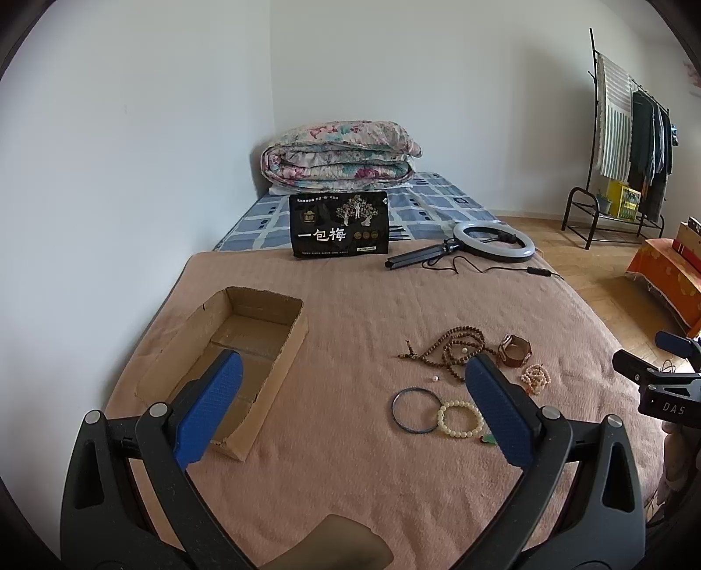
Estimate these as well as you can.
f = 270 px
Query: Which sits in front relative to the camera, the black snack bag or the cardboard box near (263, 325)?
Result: The cardboard box
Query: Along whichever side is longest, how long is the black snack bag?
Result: 233 millimeters
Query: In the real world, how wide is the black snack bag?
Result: 150 millimeters
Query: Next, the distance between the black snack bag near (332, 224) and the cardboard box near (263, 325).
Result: 295 millimeters
